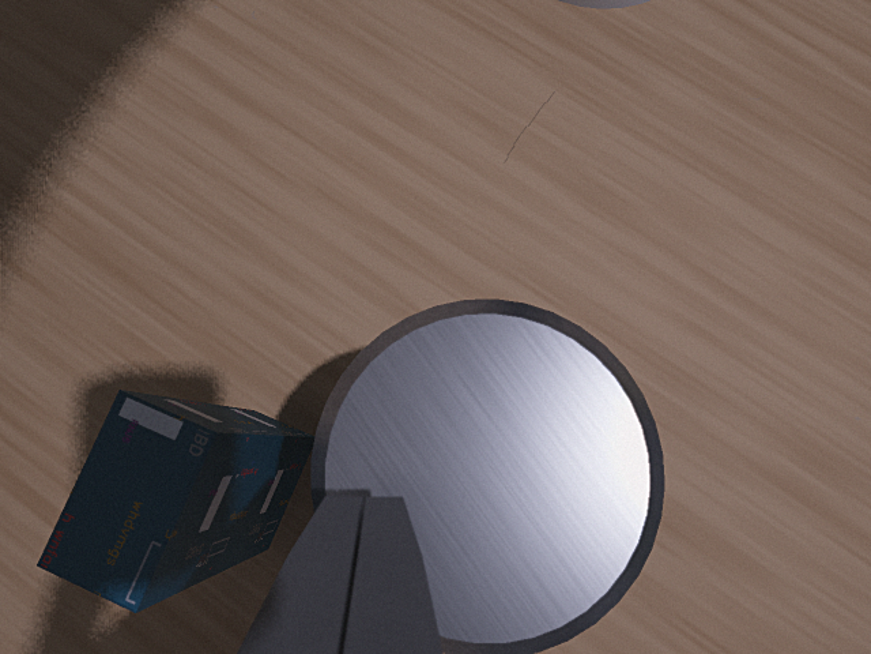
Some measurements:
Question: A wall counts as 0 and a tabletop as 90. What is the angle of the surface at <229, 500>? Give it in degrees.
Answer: 0

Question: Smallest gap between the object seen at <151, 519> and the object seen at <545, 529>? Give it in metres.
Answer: 0.022

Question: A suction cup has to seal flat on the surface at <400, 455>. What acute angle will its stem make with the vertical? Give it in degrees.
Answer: 0

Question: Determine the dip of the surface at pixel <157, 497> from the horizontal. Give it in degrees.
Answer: 0

